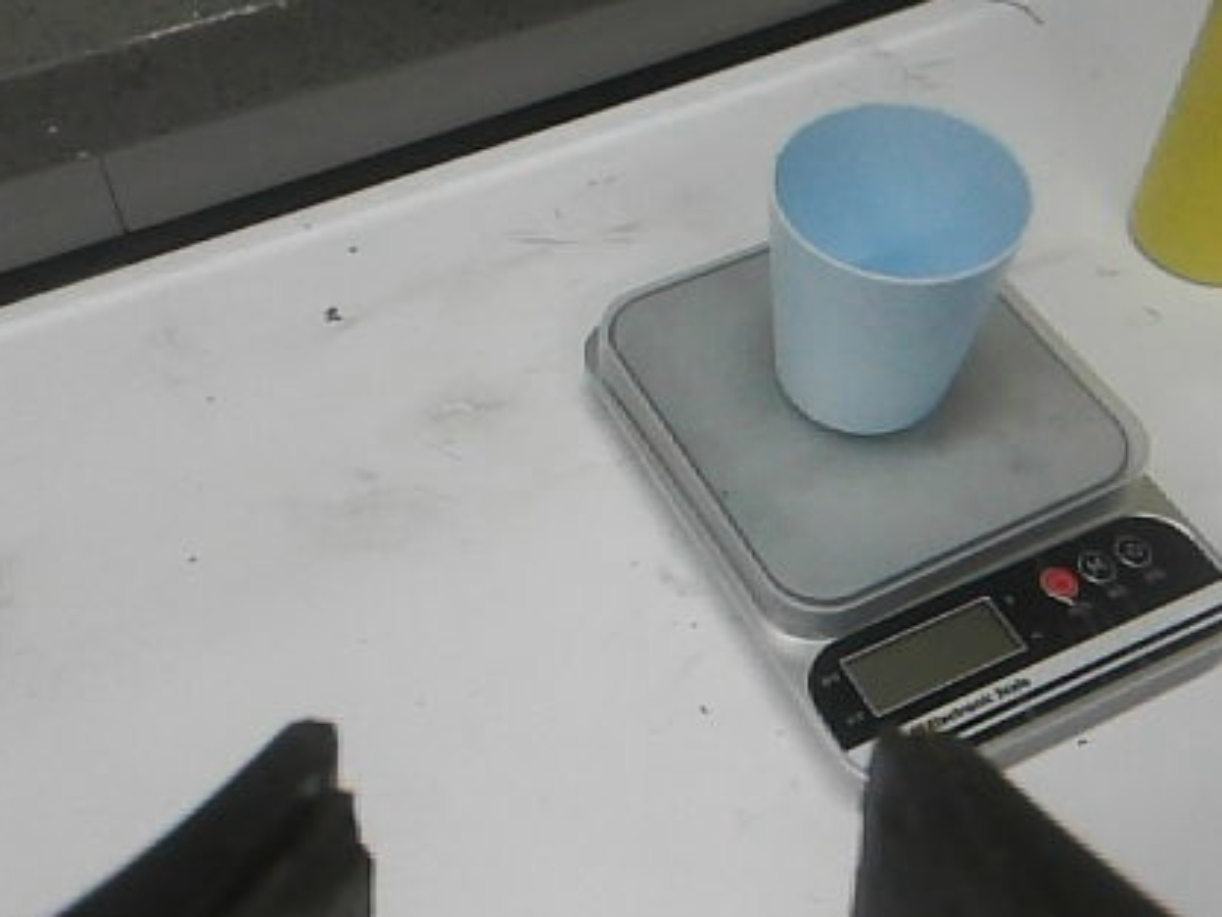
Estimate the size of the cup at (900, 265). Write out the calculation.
Real size ≈ 9.7 cm
Endpoints: (900, 107), (900, 427)
Apparent size = 427 - 107 = 320 px
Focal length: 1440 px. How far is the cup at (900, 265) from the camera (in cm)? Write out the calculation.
Distance from the camera = focal length * real size / apparent size = 1440 * 9.7 / 320 = 43.6 cm
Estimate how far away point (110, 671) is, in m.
0.45
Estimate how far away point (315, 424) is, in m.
0.51
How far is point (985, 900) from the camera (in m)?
0.10
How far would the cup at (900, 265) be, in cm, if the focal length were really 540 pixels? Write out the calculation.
Distance from the camera = focal length * real size / apparent size = 540 * 9.7 / 320 = 16.4 cm
